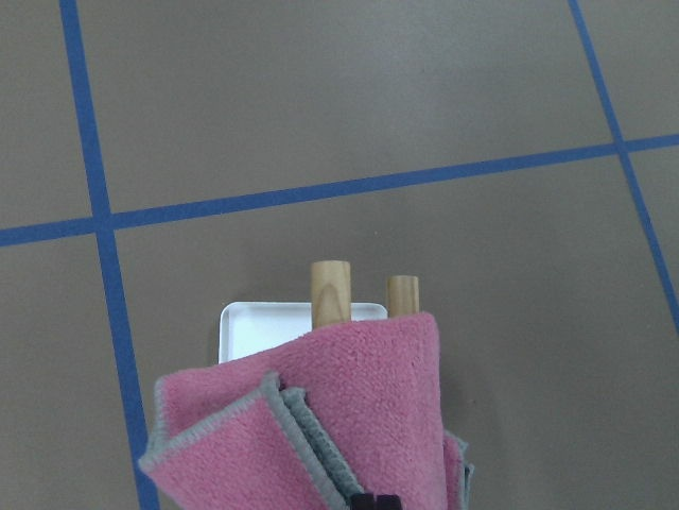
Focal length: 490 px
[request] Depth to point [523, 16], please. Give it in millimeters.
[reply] Point [523, 16] sits about 428 millimeters away.
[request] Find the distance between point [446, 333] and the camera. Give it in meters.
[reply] 0.345 meters, roughly.
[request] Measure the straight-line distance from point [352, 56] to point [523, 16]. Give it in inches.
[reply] Close to 6.7 inches.
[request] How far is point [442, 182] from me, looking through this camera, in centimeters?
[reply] Roughly 37.1 centimeters.
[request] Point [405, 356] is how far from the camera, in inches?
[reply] The camera is 7.0 inches from point [405, 356].
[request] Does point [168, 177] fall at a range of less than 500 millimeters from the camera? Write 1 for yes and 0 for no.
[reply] 1
